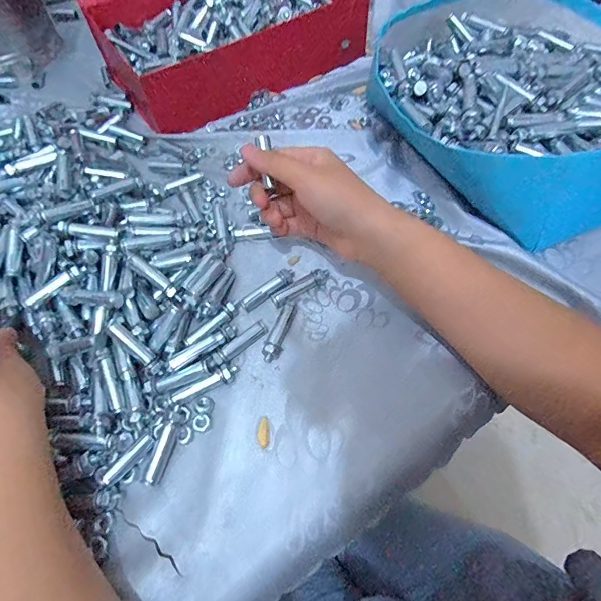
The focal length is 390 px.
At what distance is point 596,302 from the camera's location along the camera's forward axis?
32.3 cm

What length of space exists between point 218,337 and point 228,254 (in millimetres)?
90

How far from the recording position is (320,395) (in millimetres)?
309

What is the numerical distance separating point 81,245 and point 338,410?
255 millimetres

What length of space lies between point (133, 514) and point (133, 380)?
3.59 inches

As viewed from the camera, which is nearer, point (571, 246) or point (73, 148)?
point (571, 246)

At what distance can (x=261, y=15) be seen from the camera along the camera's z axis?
1.532ft

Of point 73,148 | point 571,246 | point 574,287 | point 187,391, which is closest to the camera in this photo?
point 187,391

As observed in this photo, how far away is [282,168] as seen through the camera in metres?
0.277

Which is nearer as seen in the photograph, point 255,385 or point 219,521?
point 219,521

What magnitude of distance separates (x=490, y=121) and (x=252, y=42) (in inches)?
11.68

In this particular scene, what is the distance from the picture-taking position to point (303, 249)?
0.374 metres

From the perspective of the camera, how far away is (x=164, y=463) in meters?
0.278

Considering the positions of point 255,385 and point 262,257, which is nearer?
point 255,385

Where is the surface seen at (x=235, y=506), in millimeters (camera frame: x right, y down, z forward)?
(-45, 142, 271)

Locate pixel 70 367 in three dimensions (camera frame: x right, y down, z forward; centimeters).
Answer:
(-18.2, 5.3, 31.2)

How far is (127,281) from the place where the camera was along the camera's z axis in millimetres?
325

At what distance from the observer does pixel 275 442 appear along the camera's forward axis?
288 mm

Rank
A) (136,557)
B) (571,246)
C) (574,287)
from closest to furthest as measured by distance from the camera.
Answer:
(136,557) < (574,287) < (571,246)

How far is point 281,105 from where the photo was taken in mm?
476

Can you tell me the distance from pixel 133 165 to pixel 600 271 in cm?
47.6

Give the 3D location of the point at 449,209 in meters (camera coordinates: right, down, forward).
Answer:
(0.146, -0.089, 0.386)

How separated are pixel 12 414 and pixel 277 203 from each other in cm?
23.4
